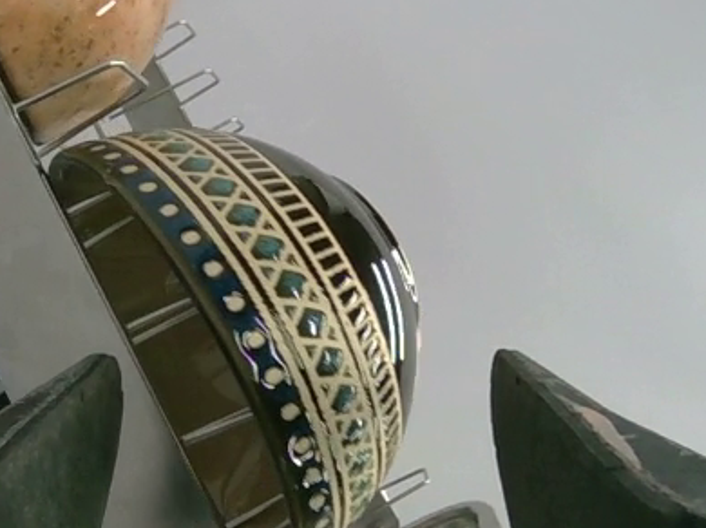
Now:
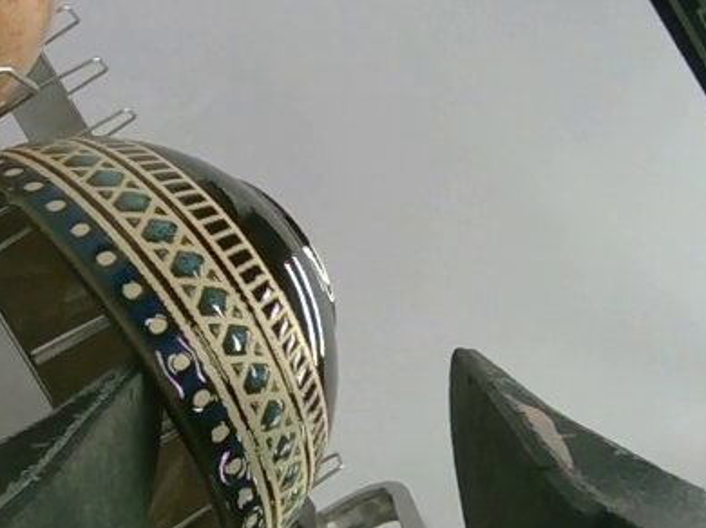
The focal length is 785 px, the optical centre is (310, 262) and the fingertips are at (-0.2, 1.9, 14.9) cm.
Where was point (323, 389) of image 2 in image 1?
[398, 384]
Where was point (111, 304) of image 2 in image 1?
[192, 281]
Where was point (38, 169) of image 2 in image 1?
[135, 153]
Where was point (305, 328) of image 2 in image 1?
[384, 322]
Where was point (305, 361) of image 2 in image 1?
[380, 351]
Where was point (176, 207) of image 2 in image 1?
[261, 193]
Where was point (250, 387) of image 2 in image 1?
[323, 370]
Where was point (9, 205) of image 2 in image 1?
[109, 187]
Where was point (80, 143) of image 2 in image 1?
[177, 133]
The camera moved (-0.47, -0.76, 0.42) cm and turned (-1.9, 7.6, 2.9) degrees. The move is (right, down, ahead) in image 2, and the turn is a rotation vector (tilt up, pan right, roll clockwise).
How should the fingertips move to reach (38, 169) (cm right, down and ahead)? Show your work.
Same point in image 1: (135, 153)
Lens distortion: small
Corrected for the turn = (135, 153) rotated by (1.9, -7.6, -2.9) degrees = (14, 133)
Shift in y = 133 - 169 = -36 px
Pixels from centre = 133 - 262 = -129 px
Depth = (focal length * move down - pixels from centre * move ahead) / shift = (785 * (-0.76) - (-129) * 0.42) / (-36) = (-596.6 - (-54.18)) / (-36) = -542.42 / (-36) = 15.1 cm
Right of the camera = (x - centre x) * depth / focal length = (38 - 310) * 15.1 / 785 = -5.2 cm
Down from the camera = (y - centre y) * depth / focal length = (169 - 262) * 15.1 / 785 = -1.8 cm
From the fingertips = (right, down, depth) - fingertips = (-5.2, -1.8, 15.1) - (-0.2, 1.9, 14.9) = (-5.0, -3.7, 0.2) cm
Between the fingers? no
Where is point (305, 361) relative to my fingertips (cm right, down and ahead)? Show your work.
Same point in image 1: (380, 351)
Lens distortion: small
Corrected for the turn = (380, 351) rotated by (1.9, -7.6, -2.9) degrees = (279, 323)
Shift in y = 323 - 361 = -38 px
Pixels from centre = 323 - 262 = 61 px
Depth = (focal length * move down - pixels from centre * move ahead) / shift = (785 * (-0.76) - 61 * 0.42) / (-38) = (-596.6 - 25.62) / (-38) = -622.22 / (-38) = 16.4 cm
Right of the camera = (x - centre x) * depth / focal length = (305 - 310) * 16.4 / 785 = -0.1 cm
Down from the camera = (y - centre y) * depth / focal length = (361 - 262) * 16.4 / 785 = 2.1 cm
From the fingertips = (right, down, depth) - fingertips = (-0.1, 2.1, 16.4) - (-0.2, 1.9, 14.9) = (0.1, 0.2, 1.5) cm
Between the fingers? maybe
